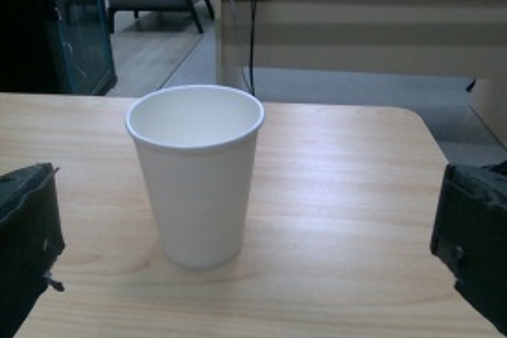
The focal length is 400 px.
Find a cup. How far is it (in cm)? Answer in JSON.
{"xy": [196, 176], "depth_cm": 19.5}
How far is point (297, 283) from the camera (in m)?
0.23
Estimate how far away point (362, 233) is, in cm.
26.2
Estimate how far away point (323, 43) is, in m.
1.44
